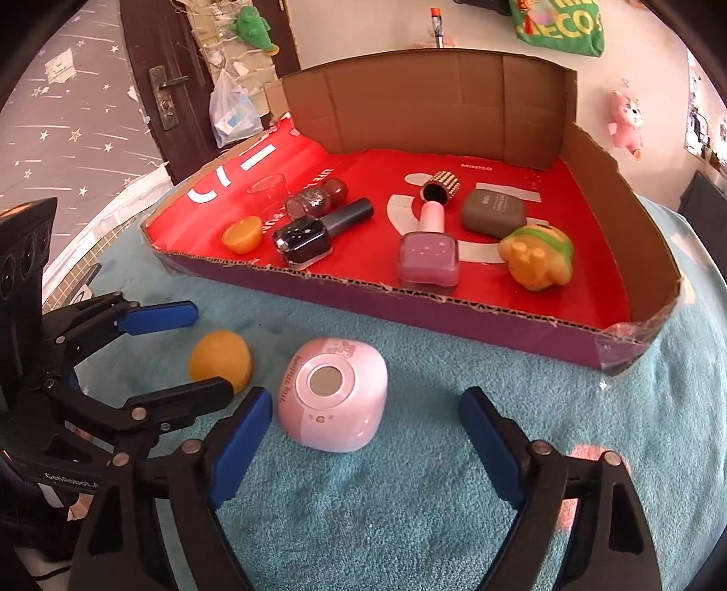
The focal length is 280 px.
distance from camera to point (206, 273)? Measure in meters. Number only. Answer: 0.187
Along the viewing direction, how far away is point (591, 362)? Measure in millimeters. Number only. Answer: 101
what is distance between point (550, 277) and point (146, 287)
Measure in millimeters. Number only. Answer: 342
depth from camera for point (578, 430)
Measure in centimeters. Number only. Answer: 9.2
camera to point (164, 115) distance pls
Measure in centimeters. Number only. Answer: 54.9
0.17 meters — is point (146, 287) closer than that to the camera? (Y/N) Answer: N
